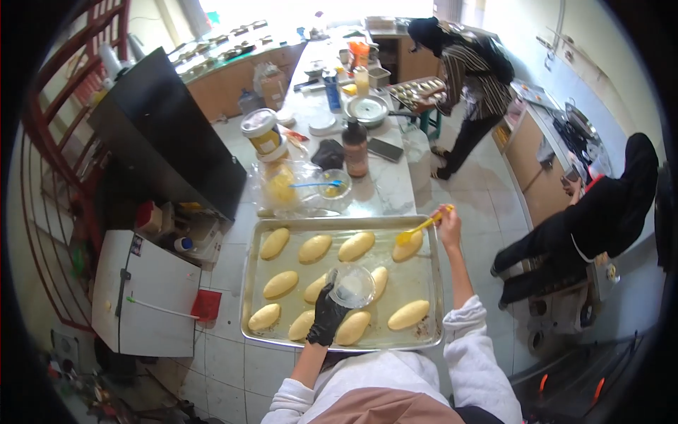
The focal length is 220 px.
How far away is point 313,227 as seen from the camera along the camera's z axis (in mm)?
692

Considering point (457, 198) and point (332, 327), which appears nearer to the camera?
point (332, 327)

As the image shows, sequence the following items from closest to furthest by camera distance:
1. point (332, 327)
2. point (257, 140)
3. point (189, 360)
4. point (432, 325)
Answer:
point (332, 327), point (432, 325), point (257, 140), point (189, 360)

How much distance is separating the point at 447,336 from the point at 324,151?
74.4cm

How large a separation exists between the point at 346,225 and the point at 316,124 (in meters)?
0.513

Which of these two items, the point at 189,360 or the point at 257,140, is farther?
the point at 189,360

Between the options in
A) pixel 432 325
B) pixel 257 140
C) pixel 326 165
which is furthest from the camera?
pixel 326 165

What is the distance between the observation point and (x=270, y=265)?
69.9 centimetres

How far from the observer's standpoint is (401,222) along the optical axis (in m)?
0.659

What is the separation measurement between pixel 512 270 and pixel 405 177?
3.902 feet

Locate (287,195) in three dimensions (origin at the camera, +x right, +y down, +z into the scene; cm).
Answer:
(-18.0, -7.2, 73.8)

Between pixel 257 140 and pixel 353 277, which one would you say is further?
pixel 257 140

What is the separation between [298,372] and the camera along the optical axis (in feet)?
1.261

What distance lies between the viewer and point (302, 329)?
0.566 m

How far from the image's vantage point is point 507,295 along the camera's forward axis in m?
1.098

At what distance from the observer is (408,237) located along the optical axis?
23.44 inches

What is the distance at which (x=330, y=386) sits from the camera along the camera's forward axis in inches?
13.27

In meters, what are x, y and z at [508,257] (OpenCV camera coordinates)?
(1.174, 0.285, 1.156)

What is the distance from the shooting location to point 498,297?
113.8 centimetres

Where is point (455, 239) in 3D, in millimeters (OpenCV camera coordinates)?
(281, 57, 471)

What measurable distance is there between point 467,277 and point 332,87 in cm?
89.5

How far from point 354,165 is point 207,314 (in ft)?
5.124

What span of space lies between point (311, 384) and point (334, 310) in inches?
7.40
